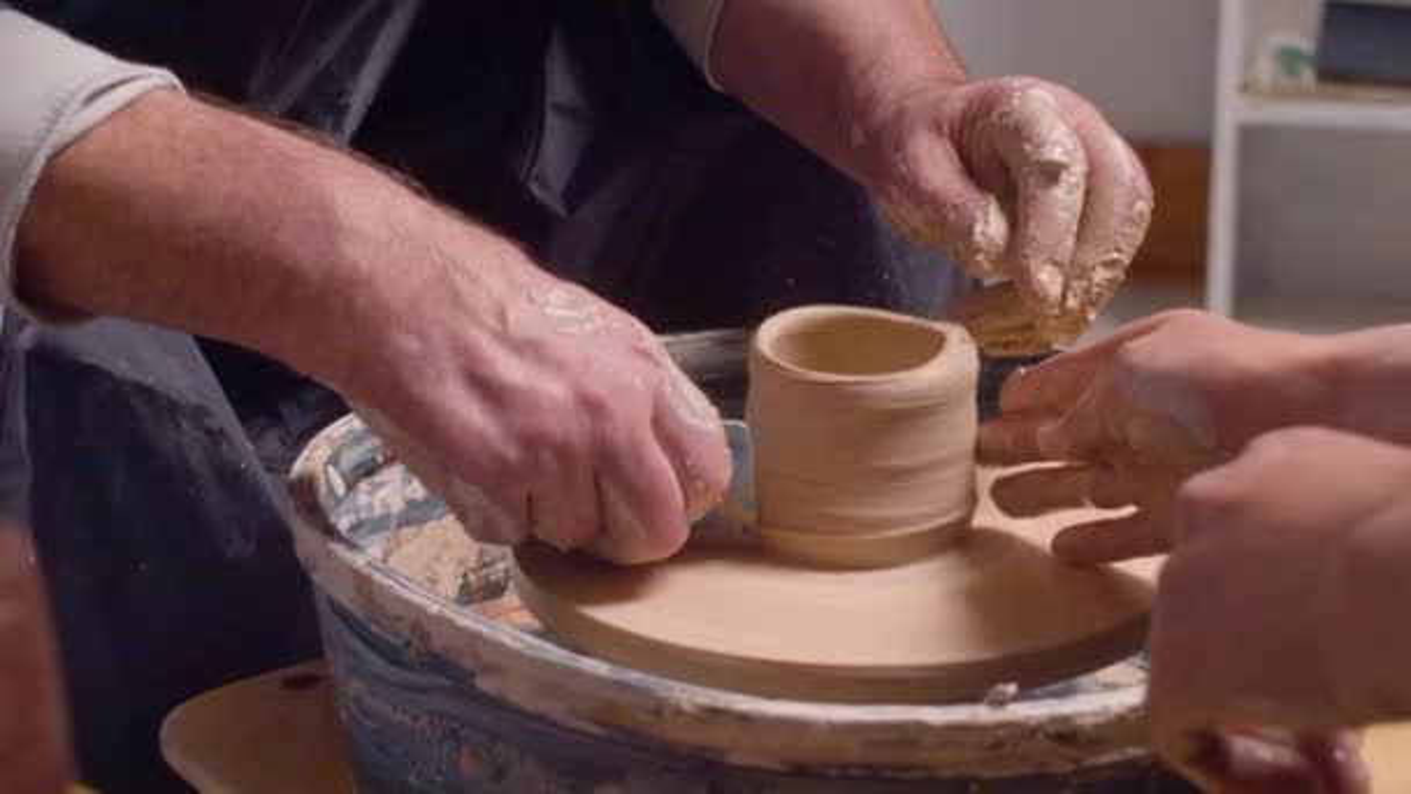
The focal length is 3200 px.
physical length of the wooden base at column 850, row 616 (centimetres): 21.5
the clay cylinder at column 862, row 435 breadth (centimetres): 8.1
the wooden base at column 850, row 616 z-depth (centimetres): 113.7
